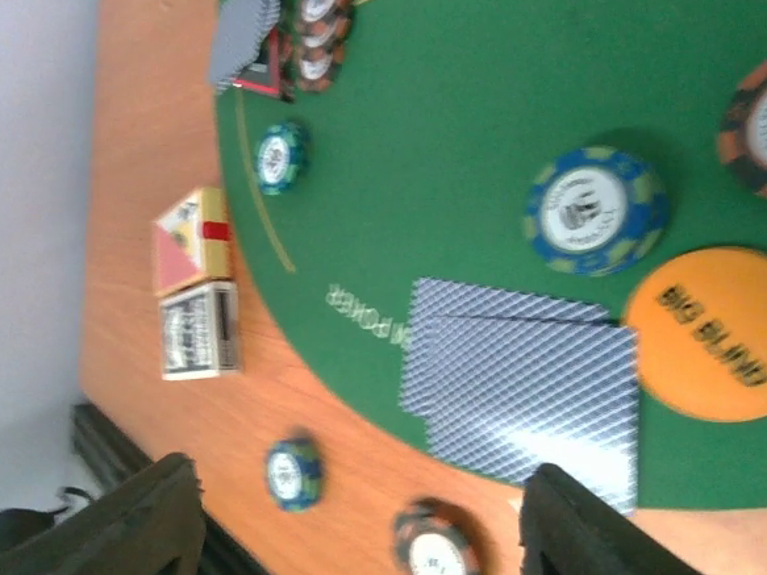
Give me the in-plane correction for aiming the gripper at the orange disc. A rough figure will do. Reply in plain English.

Slide 10 centimeters to the right and 1 centimeter up.

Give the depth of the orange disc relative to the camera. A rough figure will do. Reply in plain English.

Close to 15 centimeters.

